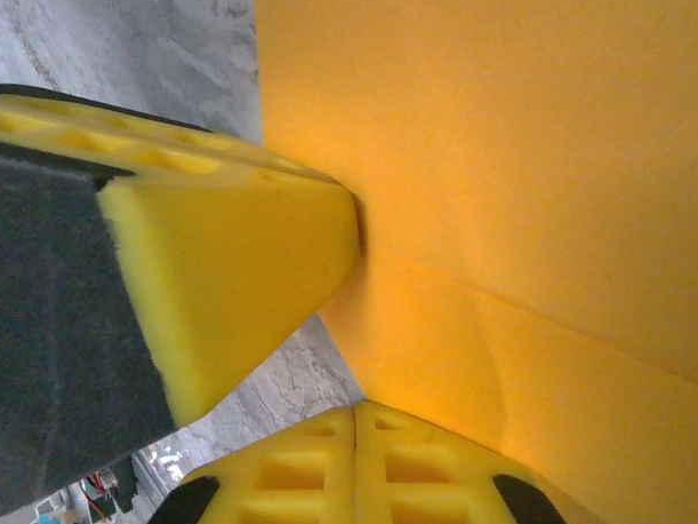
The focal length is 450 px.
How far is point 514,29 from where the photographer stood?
5.2 centimetres

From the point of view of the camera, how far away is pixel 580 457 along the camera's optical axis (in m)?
0.06

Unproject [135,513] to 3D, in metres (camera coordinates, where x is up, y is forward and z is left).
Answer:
(-0.180, 0.320, 0.153)

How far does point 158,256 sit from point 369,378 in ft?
0.17

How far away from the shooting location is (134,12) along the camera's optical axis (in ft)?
0.39

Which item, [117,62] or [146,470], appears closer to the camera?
[117,62]

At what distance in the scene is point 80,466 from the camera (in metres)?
0.06

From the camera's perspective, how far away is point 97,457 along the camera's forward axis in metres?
0.06

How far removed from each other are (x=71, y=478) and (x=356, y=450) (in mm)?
41

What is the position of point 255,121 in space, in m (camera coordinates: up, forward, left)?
(0.029, 0.094, 0.020)

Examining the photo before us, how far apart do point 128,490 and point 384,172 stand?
0.31 m

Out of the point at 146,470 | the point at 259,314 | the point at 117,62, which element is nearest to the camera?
the point at 259,314

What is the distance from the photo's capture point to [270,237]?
6.4 centimetres

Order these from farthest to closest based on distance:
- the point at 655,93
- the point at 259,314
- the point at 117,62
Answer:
the point at 117,62 > the point at 259,314 > the point at 655,93

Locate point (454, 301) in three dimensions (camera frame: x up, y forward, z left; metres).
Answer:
(-0.006, 0.069, -0.016)

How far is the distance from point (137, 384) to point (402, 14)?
6.2 centimetres

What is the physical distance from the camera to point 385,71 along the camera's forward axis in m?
0.07

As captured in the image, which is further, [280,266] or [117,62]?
[117,62]

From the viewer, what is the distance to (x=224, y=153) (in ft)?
0.25

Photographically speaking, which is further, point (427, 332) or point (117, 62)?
point (117, 62)

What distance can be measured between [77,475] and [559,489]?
0.07 metres

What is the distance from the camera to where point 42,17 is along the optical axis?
17.2cm
